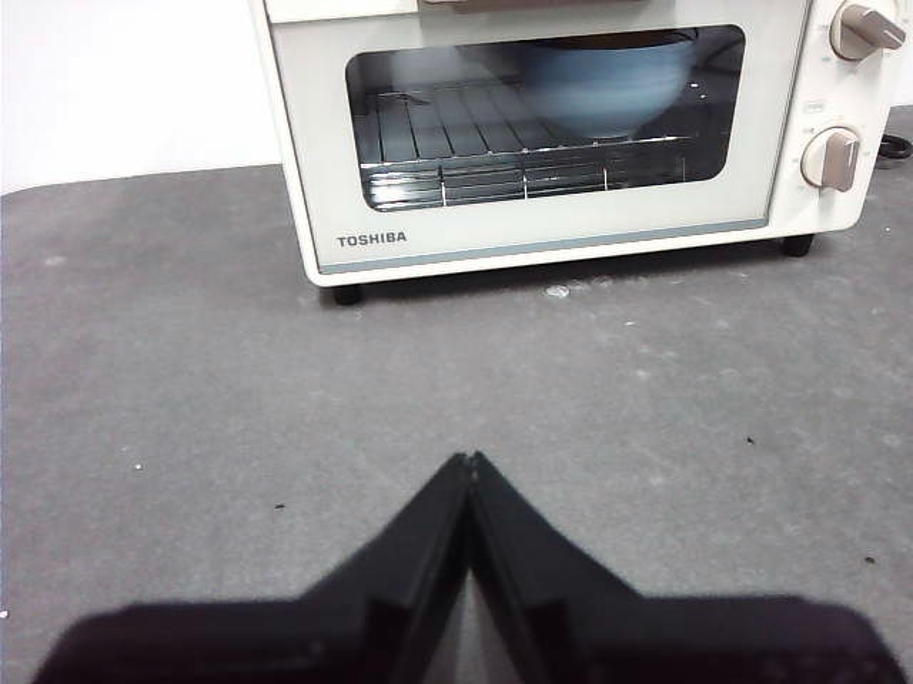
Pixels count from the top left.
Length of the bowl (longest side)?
Around 9.0 centimeters

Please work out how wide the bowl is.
Around 5.4 centimeters

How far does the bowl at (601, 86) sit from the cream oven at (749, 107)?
Around 8.9 centimeters

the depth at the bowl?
Around 35.8 centimeters

